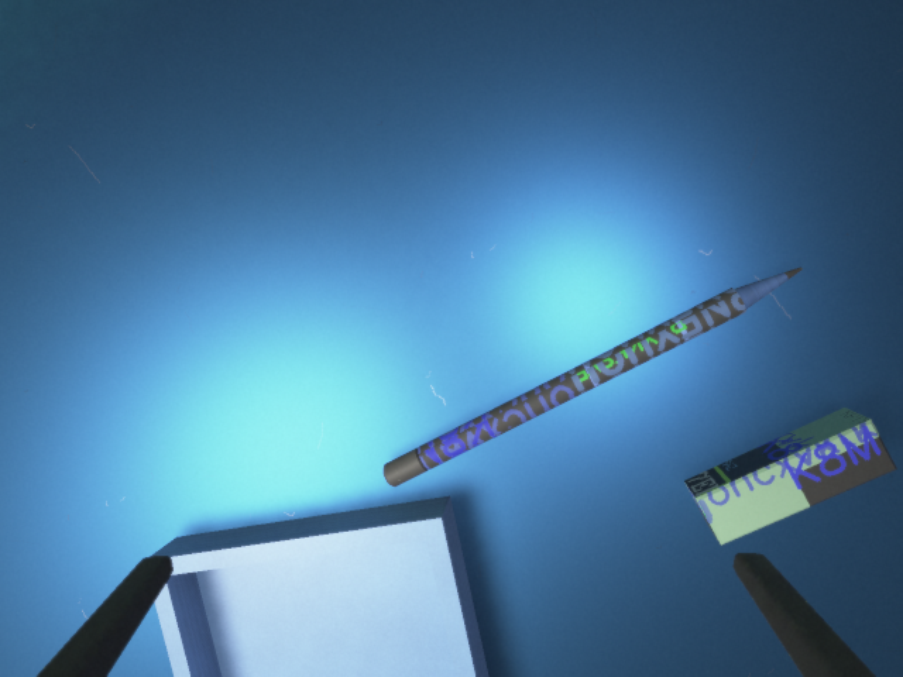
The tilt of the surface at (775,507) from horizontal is 0°.
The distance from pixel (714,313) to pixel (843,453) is 53 millimetres.
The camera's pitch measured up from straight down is 11°.
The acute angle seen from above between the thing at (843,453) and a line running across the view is 29°.
